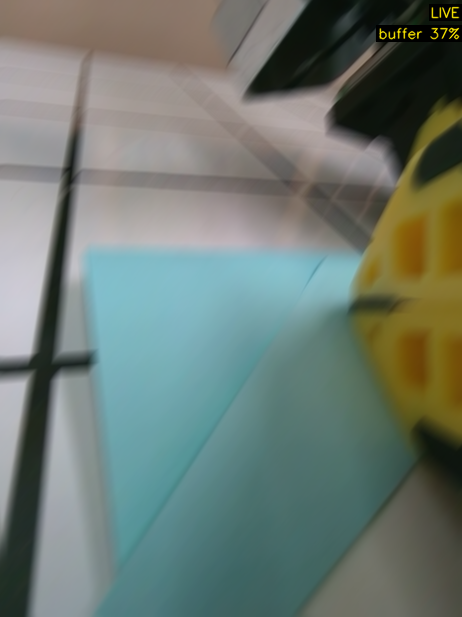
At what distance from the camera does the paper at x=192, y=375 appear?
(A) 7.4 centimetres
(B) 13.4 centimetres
(A)
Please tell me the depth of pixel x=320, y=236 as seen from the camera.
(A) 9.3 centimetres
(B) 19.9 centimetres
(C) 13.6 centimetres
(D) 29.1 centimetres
(C)
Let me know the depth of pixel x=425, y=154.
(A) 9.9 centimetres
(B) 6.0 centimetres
(B)
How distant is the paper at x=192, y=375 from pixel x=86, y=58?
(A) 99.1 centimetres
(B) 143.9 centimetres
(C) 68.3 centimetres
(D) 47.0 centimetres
(D)
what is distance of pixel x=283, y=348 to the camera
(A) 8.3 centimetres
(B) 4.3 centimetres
(A)
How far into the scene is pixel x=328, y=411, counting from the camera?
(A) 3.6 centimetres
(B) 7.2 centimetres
(B)
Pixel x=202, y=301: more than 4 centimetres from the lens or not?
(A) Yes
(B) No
(A)
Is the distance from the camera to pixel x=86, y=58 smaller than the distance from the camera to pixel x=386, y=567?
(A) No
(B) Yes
(A)
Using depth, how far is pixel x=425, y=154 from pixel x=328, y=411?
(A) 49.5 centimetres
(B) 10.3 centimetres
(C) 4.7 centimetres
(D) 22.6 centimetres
(C)
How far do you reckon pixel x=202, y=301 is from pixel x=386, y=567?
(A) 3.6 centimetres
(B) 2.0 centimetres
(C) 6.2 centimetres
(C)
